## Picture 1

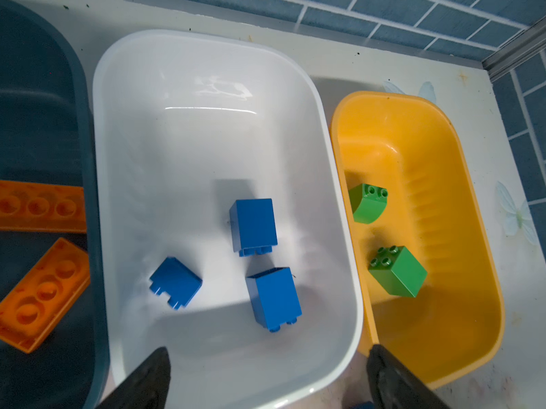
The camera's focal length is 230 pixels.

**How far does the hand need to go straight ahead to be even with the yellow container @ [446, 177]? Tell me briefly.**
0.184 m.

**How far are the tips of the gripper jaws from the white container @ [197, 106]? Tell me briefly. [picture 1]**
About 0.199 m.

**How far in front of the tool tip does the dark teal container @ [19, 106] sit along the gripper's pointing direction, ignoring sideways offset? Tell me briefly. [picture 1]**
0.134 m or so.

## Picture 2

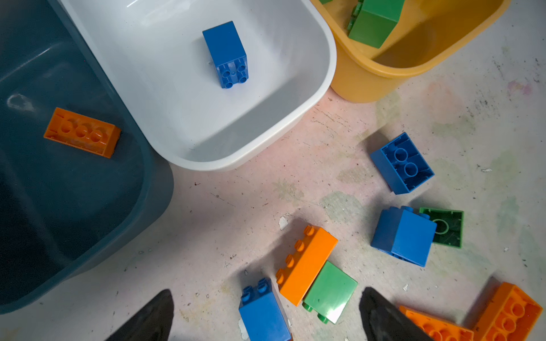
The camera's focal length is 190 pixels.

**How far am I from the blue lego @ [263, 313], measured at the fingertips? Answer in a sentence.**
The gap is 0.083 m.

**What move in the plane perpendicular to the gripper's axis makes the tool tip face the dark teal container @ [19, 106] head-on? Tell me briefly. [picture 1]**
0.187 m left and 0.083 m up, then it's aligned.

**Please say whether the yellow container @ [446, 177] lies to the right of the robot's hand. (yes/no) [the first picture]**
yes

